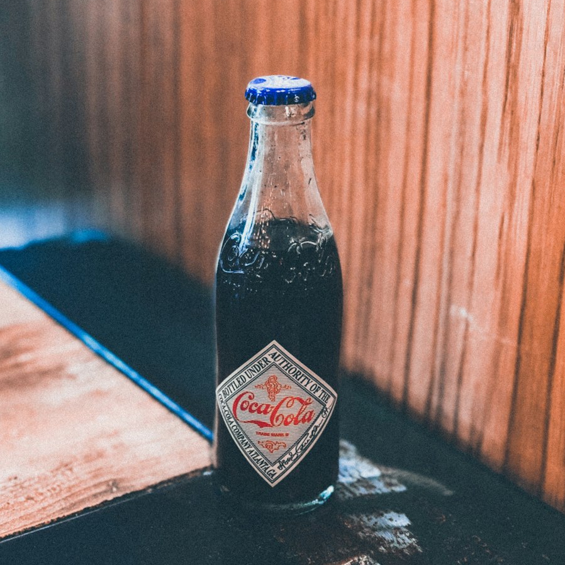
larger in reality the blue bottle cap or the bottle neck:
The bottle neck
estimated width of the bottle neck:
0.032 m
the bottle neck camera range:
0.598 m
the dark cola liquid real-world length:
0.127 m
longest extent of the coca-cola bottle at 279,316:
0.193 m
